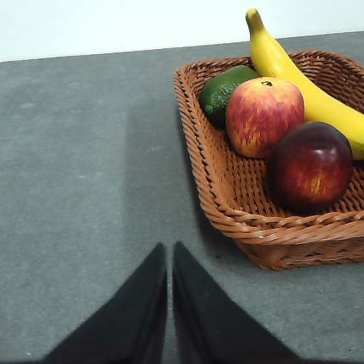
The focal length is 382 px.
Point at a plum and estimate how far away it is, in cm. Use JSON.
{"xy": [309, 167], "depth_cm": 26.4}
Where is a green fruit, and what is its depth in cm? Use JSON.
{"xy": [225, 91], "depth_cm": 38.4}
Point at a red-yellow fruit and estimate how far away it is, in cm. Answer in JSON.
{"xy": [264, 116], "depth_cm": 32.1}
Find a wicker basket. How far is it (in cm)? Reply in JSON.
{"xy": [231, 212], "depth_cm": 21.7}
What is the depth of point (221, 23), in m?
0.695
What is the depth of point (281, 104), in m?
0.321
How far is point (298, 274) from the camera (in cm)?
25.7
